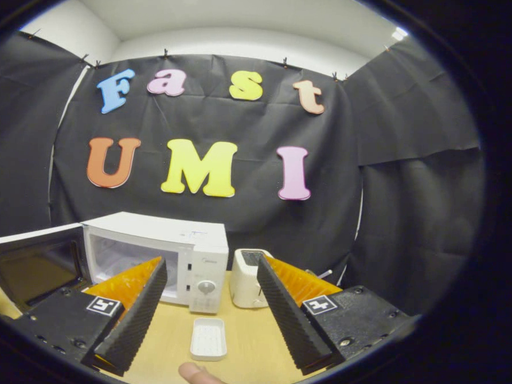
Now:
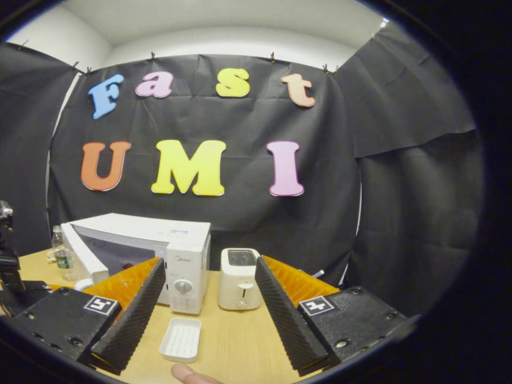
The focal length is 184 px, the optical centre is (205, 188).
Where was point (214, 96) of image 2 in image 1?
[226, 97]
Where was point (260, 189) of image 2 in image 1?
[269, 192]
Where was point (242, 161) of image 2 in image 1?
[253, 164]
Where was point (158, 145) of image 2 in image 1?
[169, 144]
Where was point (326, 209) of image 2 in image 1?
[329, 213]
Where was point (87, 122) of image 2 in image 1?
[95, 116]
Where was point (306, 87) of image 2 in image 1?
[316, 95]
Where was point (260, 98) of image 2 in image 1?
[271, 102]
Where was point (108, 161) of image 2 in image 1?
[116, 158]
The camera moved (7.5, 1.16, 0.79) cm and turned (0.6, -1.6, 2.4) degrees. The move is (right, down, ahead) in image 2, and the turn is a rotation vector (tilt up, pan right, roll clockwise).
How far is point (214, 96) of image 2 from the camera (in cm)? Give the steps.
Match in image 1: (226, 97)
Lens distortion: too large to triangulate
Depth by eye ≈ 90.6 cm
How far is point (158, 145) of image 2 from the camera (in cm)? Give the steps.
Match in image 1: (169, 144)
Lens distortion: too large to triangulate
Depth by eye ≈ 90.3 cm
